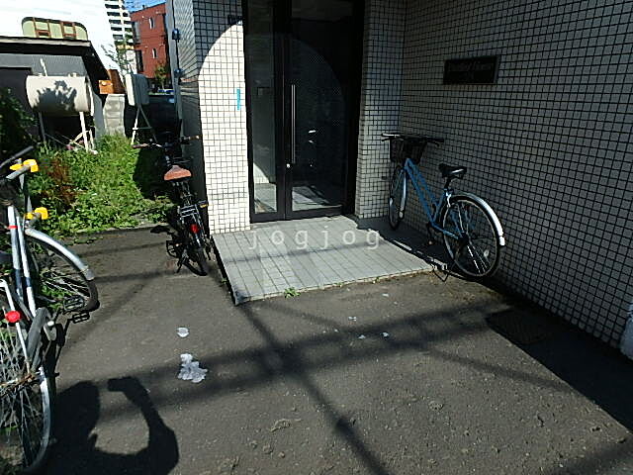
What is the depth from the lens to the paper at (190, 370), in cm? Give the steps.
Edge pixels: (191, 354), (191, 382)
Real size across the line of sight: about 14.8 cm
Apparent size = 382 - 354 = 28 px
Focal length: about 380 px
Depth = focal length * real size / apparent size = 380 * 14.8 / 28 = 200.9 cm
